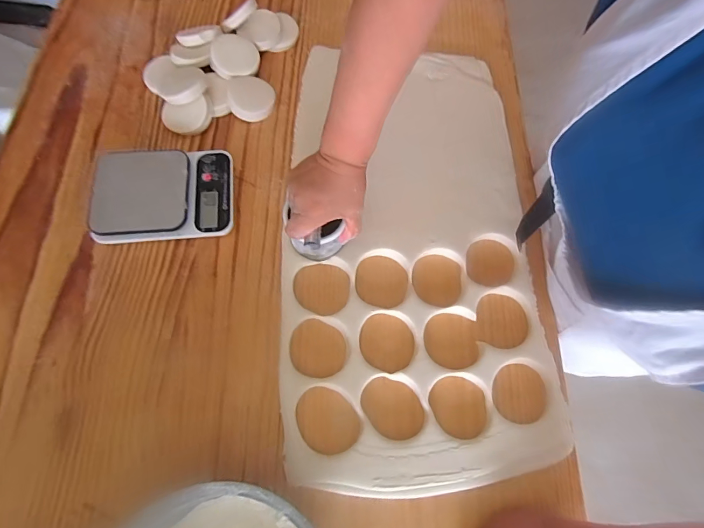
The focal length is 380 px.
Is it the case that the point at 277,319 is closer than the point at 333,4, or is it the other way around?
the point at 277,319

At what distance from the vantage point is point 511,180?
22.55 inches

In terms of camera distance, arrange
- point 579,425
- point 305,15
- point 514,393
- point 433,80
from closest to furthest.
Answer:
point 514,393 < point 433,80 < point 305,15 < point 579,425

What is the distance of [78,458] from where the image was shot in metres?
0.424

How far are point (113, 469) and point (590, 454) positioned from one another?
52.75 inches

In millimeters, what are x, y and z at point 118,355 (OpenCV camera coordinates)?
(-286, 113, 468)

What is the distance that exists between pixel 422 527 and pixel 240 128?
1.958ft

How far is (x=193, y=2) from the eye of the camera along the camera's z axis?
2.221 ft

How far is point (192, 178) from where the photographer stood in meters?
0.530

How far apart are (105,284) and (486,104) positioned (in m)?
0.617

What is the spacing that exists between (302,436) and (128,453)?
19.3 centimetres

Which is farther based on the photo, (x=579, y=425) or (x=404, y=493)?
(x=579, y=425)

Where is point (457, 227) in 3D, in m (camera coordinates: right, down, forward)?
(0.149, -0.051, 0.538)

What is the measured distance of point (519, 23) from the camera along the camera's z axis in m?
0.656

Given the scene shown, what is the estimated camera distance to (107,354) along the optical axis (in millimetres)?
467

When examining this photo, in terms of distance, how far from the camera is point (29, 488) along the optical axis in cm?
41.0

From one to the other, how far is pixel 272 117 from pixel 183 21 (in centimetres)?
25.0

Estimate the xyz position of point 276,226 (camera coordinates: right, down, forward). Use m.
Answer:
(-0.109, -0.054, 0.548)

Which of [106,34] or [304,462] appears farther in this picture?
[106,34]

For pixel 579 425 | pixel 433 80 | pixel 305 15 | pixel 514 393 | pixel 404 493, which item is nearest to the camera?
pixel 404 493

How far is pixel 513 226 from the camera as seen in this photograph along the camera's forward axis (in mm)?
544

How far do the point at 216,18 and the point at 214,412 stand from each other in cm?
64.9

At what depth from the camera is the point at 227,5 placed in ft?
2.224
